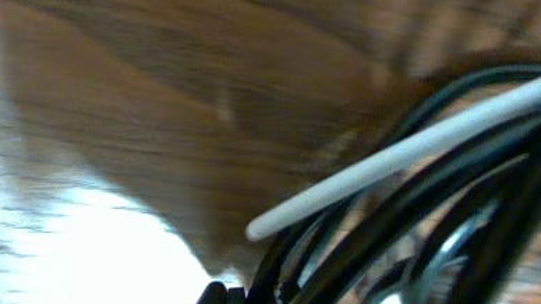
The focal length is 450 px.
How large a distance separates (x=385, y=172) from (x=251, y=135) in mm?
28

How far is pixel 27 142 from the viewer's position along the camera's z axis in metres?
0.08

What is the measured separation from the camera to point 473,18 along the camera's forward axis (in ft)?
0.28

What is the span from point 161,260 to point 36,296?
1.08 inches

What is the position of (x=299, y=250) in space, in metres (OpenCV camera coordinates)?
(0.006, 0.021, 0.099)

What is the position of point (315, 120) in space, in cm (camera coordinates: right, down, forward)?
(0.9, -0.6, 8.9)

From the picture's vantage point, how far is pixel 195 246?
0.10 meters

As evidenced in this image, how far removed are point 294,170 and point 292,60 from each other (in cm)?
2.4

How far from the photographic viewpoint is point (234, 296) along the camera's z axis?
0.295 feet

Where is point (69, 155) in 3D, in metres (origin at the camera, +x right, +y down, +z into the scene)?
(-0.037, 0.001, 0.081)

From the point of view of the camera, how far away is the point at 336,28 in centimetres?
8.1

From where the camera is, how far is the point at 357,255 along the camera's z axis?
3.35 inches

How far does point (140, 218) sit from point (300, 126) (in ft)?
0.12

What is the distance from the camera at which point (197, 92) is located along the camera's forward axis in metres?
0.08

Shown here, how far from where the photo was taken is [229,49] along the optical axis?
7.8cm

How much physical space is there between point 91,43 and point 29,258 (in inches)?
1.85

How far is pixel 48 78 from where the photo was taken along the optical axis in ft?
0.24

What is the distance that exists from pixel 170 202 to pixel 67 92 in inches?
1.15
